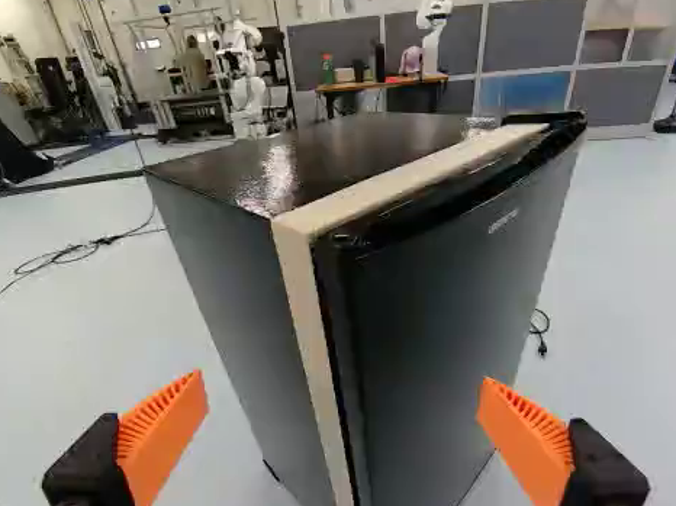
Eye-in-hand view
Q1. Between the surface at (524, 32) and the surface at (147, 339), what's the distance? Tell me briefly.
A1. approx 3.75m

Q2. Distance, the surface at (641, 48) to the surface at (331, 389)? Answer in a sentence.
A2. I get 4.35m.

Q3. What depth would a depth sensor at the camera report for the surface at (644, 158)? Answer in a sentence.
A3. It's 2.95m away.

Q4. How much more depth does the surface at (147, 339) have than the surface at (331, 389)? Tell me briefly.
A4. Close to 1.11m.

Q5. Check whether the surface at (514, 152) lies at a greater depth than the surface at (641, 48).
A5. no

